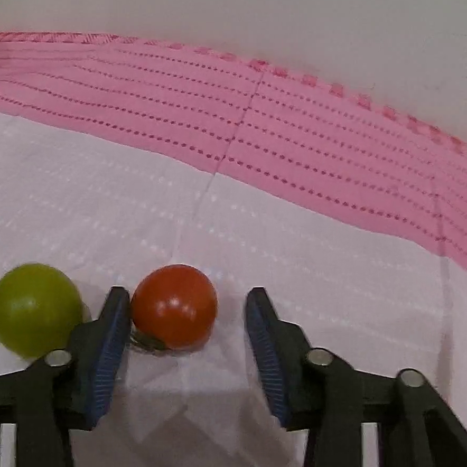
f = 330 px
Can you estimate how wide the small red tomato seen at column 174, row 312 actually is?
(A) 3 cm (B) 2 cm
(A)

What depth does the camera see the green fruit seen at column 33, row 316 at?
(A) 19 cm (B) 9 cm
(B)

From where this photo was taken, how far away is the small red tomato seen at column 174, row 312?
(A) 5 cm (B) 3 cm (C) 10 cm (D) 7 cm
(C)

